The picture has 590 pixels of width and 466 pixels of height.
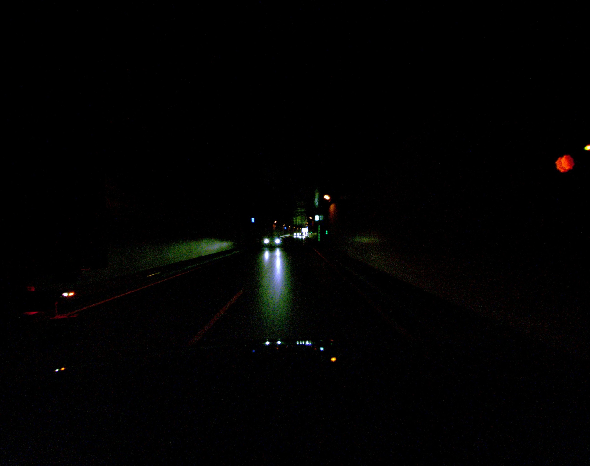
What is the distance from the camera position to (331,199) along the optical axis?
16.4 meters

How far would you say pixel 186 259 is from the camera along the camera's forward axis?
36.9 ft

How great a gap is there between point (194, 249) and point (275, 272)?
5983mm

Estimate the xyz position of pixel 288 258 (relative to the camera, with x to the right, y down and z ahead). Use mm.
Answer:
(-483, 1527, 13704)

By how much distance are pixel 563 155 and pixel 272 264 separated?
10.1m

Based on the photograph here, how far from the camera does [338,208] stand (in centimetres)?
1374

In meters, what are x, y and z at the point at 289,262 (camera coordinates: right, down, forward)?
(-0.38, 1.55, 11.76)

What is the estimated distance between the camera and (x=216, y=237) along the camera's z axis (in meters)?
15.4

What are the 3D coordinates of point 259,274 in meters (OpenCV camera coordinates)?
(-1.54, 1.62, 8.63)

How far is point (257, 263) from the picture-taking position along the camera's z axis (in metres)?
11.5

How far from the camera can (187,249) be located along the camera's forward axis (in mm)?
11375

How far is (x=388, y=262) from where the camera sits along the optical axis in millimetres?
6165

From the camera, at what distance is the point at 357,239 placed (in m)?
9.60

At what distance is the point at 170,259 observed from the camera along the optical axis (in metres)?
9.87
